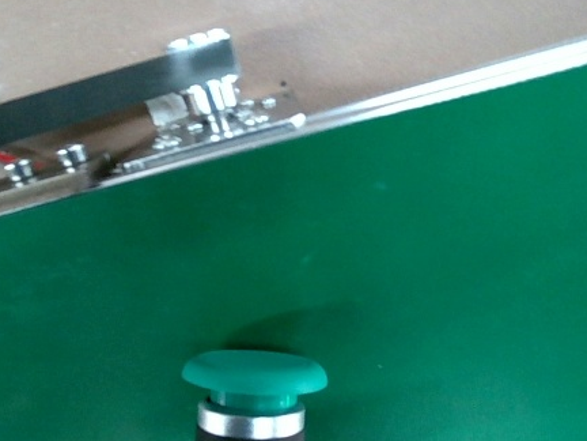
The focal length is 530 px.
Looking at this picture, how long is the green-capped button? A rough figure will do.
Approx. 0.04 m.
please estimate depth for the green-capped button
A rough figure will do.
Approx. 0.14 m.
